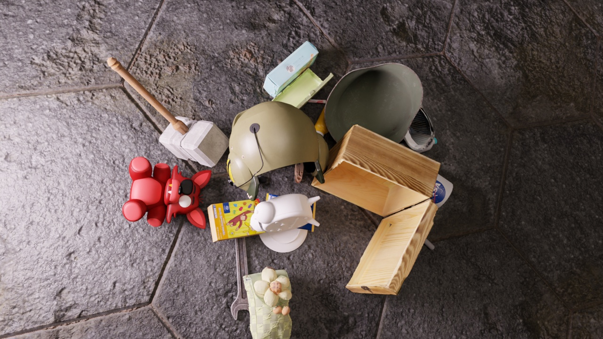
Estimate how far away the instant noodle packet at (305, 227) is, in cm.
114.1
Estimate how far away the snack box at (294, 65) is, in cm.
123.4
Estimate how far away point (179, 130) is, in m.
0.953
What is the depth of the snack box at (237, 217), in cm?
109.1
